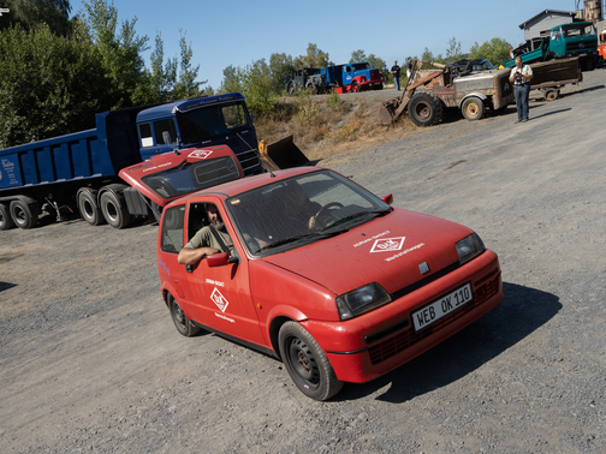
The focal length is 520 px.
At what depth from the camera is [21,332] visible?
7276mm

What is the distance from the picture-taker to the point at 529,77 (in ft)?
49.3

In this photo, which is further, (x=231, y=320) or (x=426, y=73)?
(x=426, y=73)

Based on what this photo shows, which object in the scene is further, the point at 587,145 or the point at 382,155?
the point at 382,155

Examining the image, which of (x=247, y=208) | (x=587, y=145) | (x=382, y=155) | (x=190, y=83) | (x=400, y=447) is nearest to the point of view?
(x=400, y=447)

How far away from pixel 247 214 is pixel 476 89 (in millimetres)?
16025

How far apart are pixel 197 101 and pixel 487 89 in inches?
404

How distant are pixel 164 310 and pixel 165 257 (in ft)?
5.32

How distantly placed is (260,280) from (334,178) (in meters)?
1.54

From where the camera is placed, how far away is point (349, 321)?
3385 millimetres

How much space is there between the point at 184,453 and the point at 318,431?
927mm

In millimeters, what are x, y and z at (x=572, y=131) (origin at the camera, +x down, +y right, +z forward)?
(-2328, 6566, 12731)

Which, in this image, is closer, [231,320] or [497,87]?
[231,320]

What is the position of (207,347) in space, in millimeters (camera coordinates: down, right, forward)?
(1228, -973, 5240)

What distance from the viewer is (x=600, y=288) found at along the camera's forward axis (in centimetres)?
457

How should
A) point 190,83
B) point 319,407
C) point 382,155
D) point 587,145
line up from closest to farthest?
point 319,407
point 587,145
point 382,155
point 190,83

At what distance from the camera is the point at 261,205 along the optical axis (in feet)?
14.6

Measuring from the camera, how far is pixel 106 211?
14.1m

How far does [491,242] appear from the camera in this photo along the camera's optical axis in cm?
651

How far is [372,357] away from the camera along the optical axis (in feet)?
11.2

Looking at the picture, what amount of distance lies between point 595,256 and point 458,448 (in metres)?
3.26

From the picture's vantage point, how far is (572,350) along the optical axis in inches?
146

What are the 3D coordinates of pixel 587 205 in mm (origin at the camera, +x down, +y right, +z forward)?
(-282, 3796, 6996)
